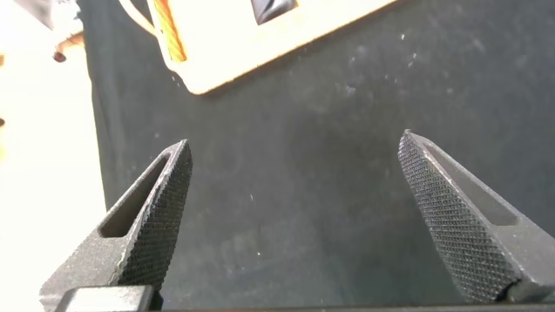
Less than 10 centimetres between the lens and the spot at pixel (x=296, y=295)? -> No
The spot at pixel (x=185, y=44) — depth? -> 49.4 centimetres
Farther one, the spot at pixel (x=201, y=254) or the spot at pixel (x=444, y=185)? -> The spot at pixel (x=201, y=254)
Is the spot at pixel (x=502, y=270) less than 20 centimetres out from the lens? -> Yes
Give me the range from the camera to the spot at pixel (x=131, y=271). -> 7.0 centimetres
Compute the norm of the vector from the spot at pixel (x=443, y=163) to the spot at pixel (x=131, y=271). -> 10.1 centimetres
the depth at the spot at pixel (x=443, y=163)? -> 9.7 centimetres
